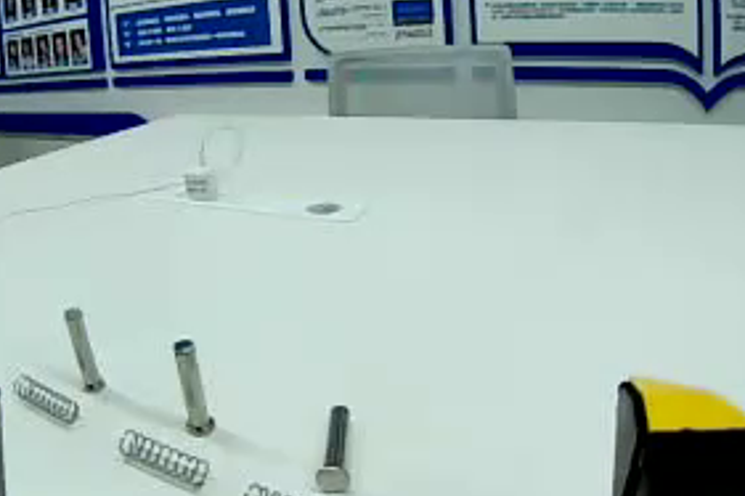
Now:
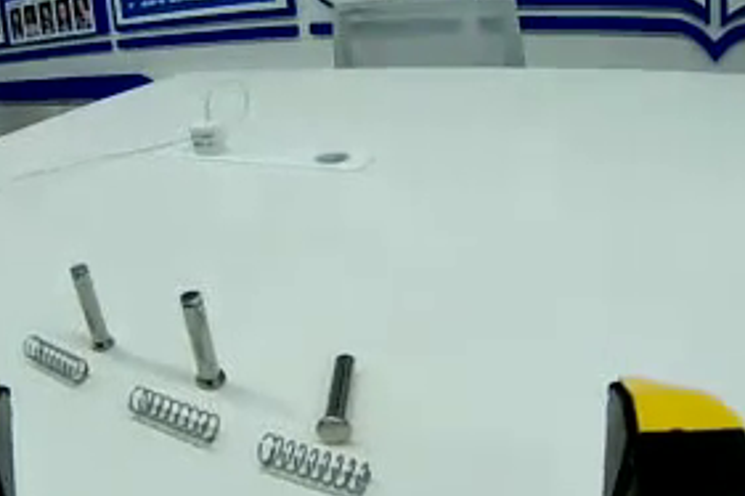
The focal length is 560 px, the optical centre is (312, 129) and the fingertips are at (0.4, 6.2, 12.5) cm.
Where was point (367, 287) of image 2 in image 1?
[356, 335]
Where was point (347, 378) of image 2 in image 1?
[343, 428]
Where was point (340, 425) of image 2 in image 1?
[338, 474]
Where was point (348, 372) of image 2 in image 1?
[344, 423]
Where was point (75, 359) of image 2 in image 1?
[66, 400]
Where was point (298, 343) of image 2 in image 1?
[291, 392]
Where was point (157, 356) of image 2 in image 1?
[149, 401]
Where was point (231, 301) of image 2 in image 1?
[223, 348]
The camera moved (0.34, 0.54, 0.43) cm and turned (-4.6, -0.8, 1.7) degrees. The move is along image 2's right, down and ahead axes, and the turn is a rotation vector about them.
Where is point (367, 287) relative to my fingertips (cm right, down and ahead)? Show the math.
In image 1: (356, 335)
Lens distortion: small
With the camera's turn undone = (356, 335) rotated by (4.6, 0.8, -1.7) degrees = (368, 284)
Disparity in y = 284 - 287 = -3 px, too small to triangulate
Depth ~ 37.3 cm
Right of the camera ~ 3.7 cm
Down from the camera ~ 10.9 cm
From the fingertips = (right, down, depth) - fingertips = (3.7, 10.9, 37.3) - (0.4, 6.2, 12.5) = (3.3, 4.7, 24.8) cm
Between the fingers? no
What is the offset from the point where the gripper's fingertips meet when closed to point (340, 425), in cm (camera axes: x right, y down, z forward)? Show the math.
In image 1: (338, 474)
Lens distortion: too large to triangulate
Depth ~ 23.7 cm
Right of the camera ~ 1.3 cm
Down from the camera ~ 13.9 cm
From the fingertips = (right, down, depth) - fingertips = (1.3, 13.9, 23.7) - (0.4, 6.2, 12.5) = (0.9, 7.7, 11.2) cm
Between the fingers? no
